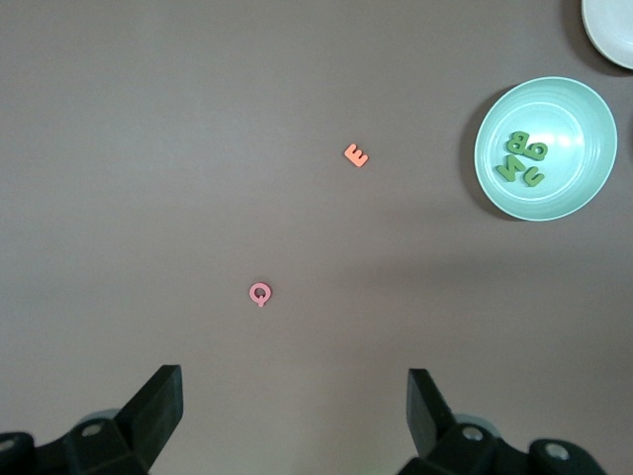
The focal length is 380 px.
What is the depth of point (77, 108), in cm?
56.5
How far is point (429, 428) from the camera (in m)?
0.119
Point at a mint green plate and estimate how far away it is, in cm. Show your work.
Position in the image: (564, 116)
Edge pixels: (545, 77), (545, 220)
Size in the image = 220 - 77 = 143 px
Physical size ≈ 19.8 cm
Depth = focal length × physical size / size in the image = 380 × 19.8 / 143 = 52.6 cm
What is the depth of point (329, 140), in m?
0.566
